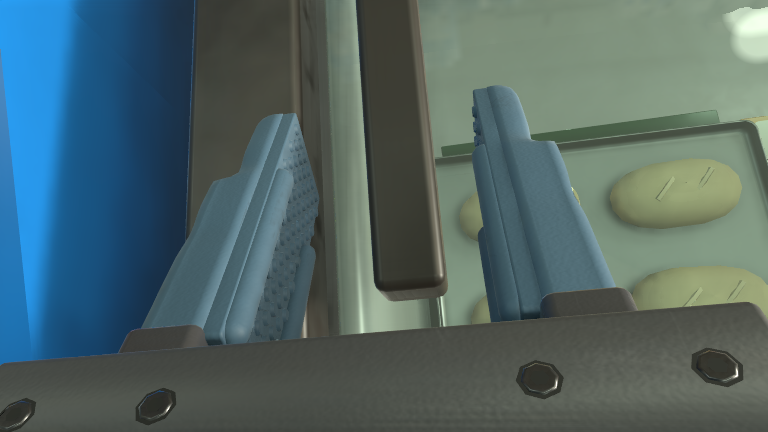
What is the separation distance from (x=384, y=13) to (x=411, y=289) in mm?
105

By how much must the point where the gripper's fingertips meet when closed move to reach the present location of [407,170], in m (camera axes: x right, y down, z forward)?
(0.006, 0.003, 0.043)

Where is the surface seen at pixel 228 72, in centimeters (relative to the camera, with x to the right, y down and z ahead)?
(-6.0, -5.6, 22.1)

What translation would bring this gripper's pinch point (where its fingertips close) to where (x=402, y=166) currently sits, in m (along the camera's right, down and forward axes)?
(0.005, 0.001, 0.044)

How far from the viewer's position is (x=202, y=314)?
0.296 feet

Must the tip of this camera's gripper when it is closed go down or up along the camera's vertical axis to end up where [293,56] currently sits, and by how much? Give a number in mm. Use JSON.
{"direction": "up", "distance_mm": 43}

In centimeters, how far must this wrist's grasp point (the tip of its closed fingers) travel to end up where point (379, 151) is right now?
4.7

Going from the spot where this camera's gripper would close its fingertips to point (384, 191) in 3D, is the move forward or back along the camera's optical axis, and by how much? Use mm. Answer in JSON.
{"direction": "forward", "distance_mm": 42}

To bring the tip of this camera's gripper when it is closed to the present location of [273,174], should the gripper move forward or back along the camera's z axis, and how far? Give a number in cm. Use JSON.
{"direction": "back", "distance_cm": 2.9}

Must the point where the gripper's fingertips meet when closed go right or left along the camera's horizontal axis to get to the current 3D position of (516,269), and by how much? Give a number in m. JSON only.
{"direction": "right", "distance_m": 0.019}

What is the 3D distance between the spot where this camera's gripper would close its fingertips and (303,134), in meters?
0.07

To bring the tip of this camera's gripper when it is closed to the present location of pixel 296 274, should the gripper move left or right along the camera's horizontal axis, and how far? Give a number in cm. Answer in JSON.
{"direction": "left", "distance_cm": 2.2}

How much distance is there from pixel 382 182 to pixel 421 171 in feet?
0.05

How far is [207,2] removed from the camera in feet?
0.76

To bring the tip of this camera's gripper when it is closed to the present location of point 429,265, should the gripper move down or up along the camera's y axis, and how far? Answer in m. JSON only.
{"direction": "down", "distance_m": 0.034}

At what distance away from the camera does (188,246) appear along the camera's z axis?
0.11m

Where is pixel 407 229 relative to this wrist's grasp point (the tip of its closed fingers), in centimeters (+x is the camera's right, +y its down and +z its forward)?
(0.6, 2.3, 3.7)

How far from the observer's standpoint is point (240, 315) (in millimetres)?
91

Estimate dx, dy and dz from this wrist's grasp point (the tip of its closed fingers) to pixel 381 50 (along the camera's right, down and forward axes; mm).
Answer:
(-3, -43, 59)
